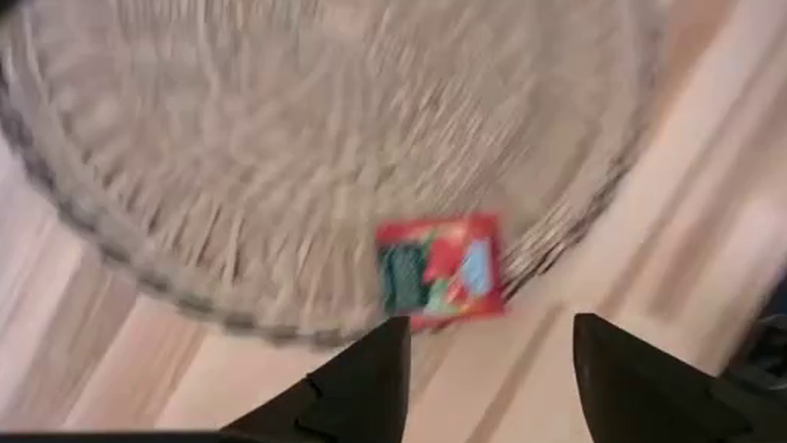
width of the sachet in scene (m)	0.077
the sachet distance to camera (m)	0.305
